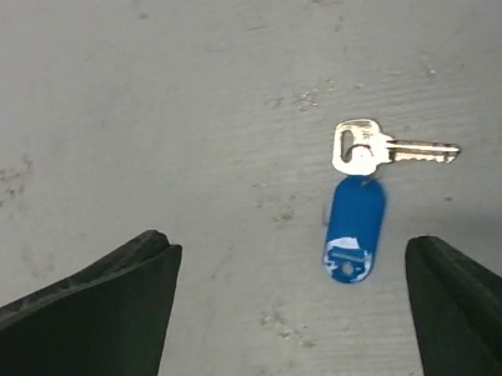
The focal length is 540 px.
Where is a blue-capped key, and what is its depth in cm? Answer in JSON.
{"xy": [357, 207], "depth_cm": 23.5}
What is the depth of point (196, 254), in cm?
27.1
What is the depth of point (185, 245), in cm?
27.3
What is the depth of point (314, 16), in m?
0.243
